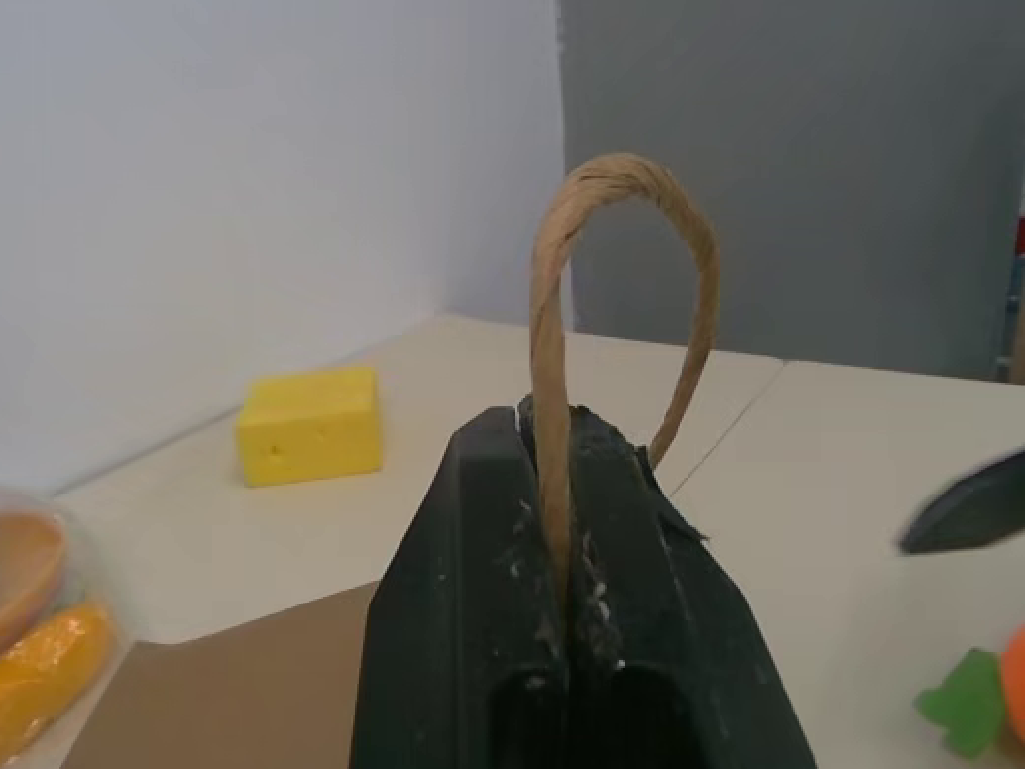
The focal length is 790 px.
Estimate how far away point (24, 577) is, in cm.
39.7
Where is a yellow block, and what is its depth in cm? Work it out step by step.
Pixel: (304, 425)
Opposite edges: (236, 436), (377, 416)
Span in the image = sqrt((377 - 236)**2 + (436 - 416)**2) = 142 px
Actual span ~ 10.0 cm
Depth = focal length * actual span / span in the image = 790 * 10.0 / 142 = 55.6 cm
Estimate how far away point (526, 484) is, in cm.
6.9
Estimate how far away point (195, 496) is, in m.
0.561
